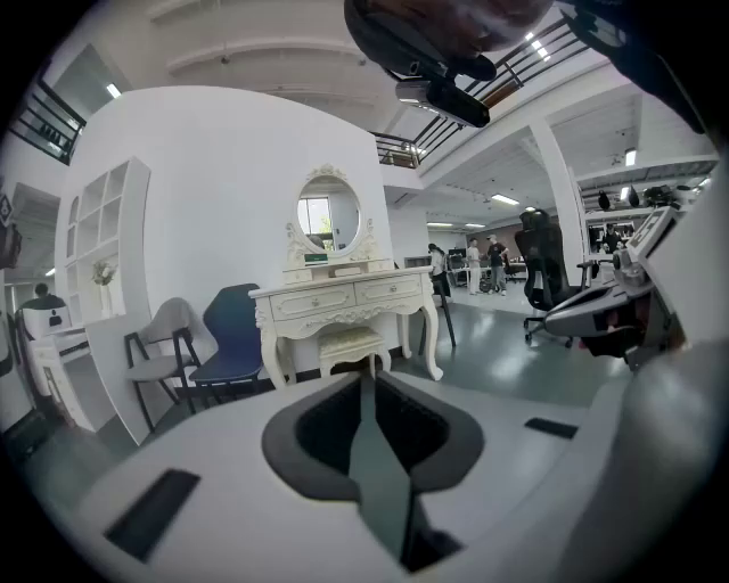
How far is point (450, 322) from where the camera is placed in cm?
122.5

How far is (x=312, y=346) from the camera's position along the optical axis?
1.066m

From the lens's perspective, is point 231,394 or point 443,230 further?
point 443,230

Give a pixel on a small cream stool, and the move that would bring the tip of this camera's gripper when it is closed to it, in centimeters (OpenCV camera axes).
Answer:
(350, 344), offset (-7.6, 20.0, 68.7)

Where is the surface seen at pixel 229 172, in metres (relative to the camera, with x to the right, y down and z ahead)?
(-0.838, -0.739, 0.776)

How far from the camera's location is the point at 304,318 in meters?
0.699

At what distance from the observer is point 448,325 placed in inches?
48.71

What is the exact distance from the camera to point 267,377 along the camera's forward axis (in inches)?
38.00

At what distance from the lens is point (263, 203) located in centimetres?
87.9

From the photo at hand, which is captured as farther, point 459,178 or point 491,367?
point 459,178

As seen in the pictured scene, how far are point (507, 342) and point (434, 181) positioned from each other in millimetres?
2565

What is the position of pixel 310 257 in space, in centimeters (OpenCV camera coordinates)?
(-30.0, -18.5, 91.9)

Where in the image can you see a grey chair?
[165, 342]

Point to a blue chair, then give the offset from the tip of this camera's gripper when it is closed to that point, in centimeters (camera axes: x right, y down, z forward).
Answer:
[232,335], offset (-72.6, 18.8, 68.2)

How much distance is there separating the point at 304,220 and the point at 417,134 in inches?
123.13

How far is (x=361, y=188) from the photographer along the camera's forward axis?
107.2 cm

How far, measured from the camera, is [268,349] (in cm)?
64.7

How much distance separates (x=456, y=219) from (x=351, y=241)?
428.7 centimetres

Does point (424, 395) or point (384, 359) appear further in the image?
point (384, 359)

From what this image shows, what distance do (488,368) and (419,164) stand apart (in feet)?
10.310

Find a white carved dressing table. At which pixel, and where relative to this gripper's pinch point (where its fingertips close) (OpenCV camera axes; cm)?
(347, 297), offset (-8.3, -2.4, 66.0)
